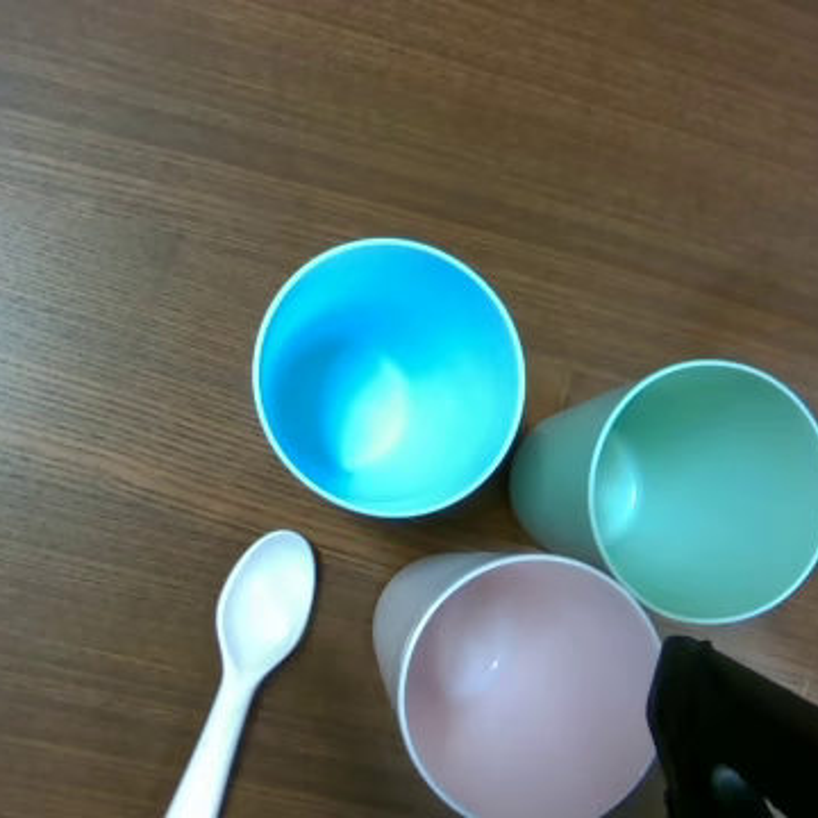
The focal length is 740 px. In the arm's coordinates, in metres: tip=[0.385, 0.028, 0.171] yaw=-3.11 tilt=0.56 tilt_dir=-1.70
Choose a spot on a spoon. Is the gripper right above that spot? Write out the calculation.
Spoon: pixel (266, 598)
Going straight down, the gripper lands at: (248, 549)
Error right in the picture ~ 0.007 m
Error up in the picture ~ -0.017 m
Picture right, in the arm's axes = (cos(yaw), sin(yaw)) = (cos(-3.11), sin(-3.11)) = (-1.000, -0.032)
Picture up, in the arm's axes = (-sin(yaw), cos(yaw)) = (0.032, -1.000)
Move = error right * picture right + error up * picture up = 0.007 * (-1.000, -0.032) + (-0.017) * (0.032, -1.000) = (-0.008, 0.017) m
Goal = tip + move = (0.385, 0.028) + (-0.008, 0.017) = (0.377, 0.045) m
Length of the move = sqrt((-0.008)**2 + 0.017**2) = 0.019 m
Lined up (within 0.02 m)? 0.019 < 0.02, so yes
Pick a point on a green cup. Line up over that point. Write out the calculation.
Green cup: pixel (675, 476)
Going straight down, the gripper lands at: (248, 549)
Error right in the picture ~ 0.159 m
Error up in the picture ~ 0.028 m
Picture right, in the arm's axes = (cos(yaw), sin(yaw)) = (cos(-3.11), sin(-3.11)) = (-1.000, -0.032)
Picture up, in the arm's axes = (-sin(yaw), cos(yaw)) = (0.032, -1.000)
Move = error right * picture right + error up * picture up = 0.159 * (-1.000, -0.032) + 0.028 * (0.032, -1.000) = (-0.158, -0.033) m
Goal = tip + move = (0.385, 0.028) + (-0.158, -0.033) = (0.227, -0.005) m
Length of the move = sqrt((-0.158)**2 + (-0.033)**2) = 0.161 m
Lined up before the move (within 0.02 m)? 0.161 >= 0.02, so no
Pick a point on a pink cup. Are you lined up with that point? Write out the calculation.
Pink cup: pixel (514, 635)
Going straight down, the gripper lands at: (248, 549)
Error right in the picture ~ 0.092 m
Error up in the picture ~ -0.027 m
Picture right, in the arm's axes = (cos(yaw), sin(yaw)) = (cos(-3.11), sin(-3.11)) = (-1.000, -0.032)
Picture up, in the arm's axes = (-sin(yaw), cos(yaw)) = (0.032, -1.000)
Move = error right * picture right + error up * picture up = 0.092 * (-1.000, -0.032) + (-0.027) * (0.032, -1.000) = (-0.093, 0.024) m
Goal = tip + move = (0.385, 0.028) + (-0.093, 0.024) = (0.292, 0.052) m
Length of the move = sqrt((-0.093)**2 + 0.024**2) = 0.096 m
Lined up (within 0.02 m)? 0.096 >= 0.02, so no
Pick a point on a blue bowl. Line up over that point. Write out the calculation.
Blue bowl: pixel (387, 348)
Going straight down, the gripper lands at: (248, 549)
Error right in the picture ~ 0.051 m
Error up in the picture ~ 0.075 m
Picture right, in the arm's axes = (cos(yaw), sin(yaw)) = (cos(-3.11), sin(-3.11)) = (-1.000, -0.032)
Picture up, in the arm's axes = (-sin(yaw), cos(yaw)) = (0.032, -1.000)
Move = error right * picture right + error up * picture up = 0.051 * (-1.000, -0.032) + 0.075 * (0.032, -1.000) = (-0.049, -0.077) m
Goal = tip + move = (0.385, 0.028) + (-0.049, -0.077) = (0.336, -0.049) m
Length of the move = sqrt((-0.049)**2 + (-0.077)**2) = 0.091 m
Lined up before the move (within 0.02 m)? 0.091 >= 0.02, so no
